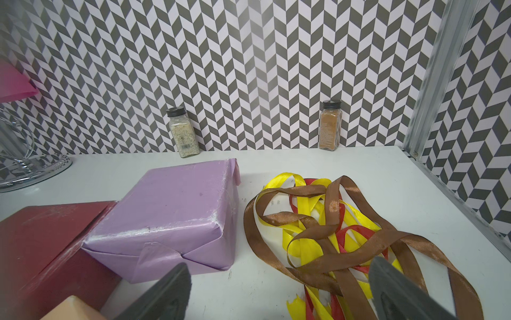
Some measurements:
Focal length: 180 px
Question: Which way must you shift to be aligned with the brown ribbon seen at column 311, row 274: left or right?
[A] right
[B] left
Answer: A

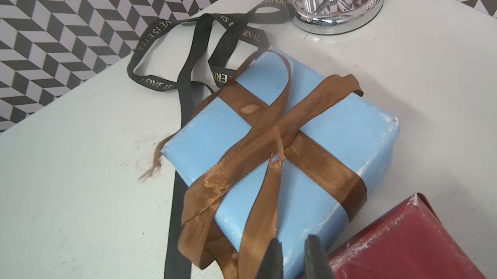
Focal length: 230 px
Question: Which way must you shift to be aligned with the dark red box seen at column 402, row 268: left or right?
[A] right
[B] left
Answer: A

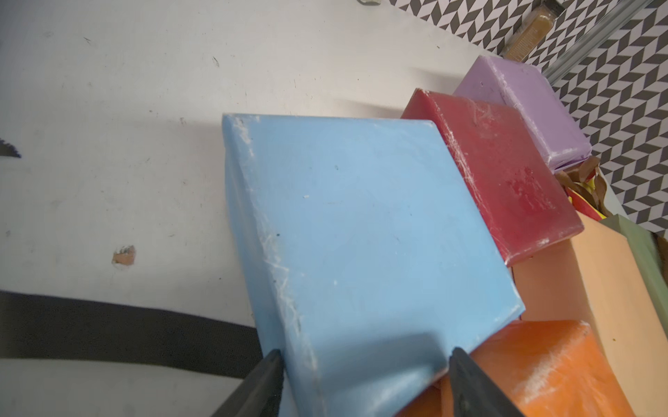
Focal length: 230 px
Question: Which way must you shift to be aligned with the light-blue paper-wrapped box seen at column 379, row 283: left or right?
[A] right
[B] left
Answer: A

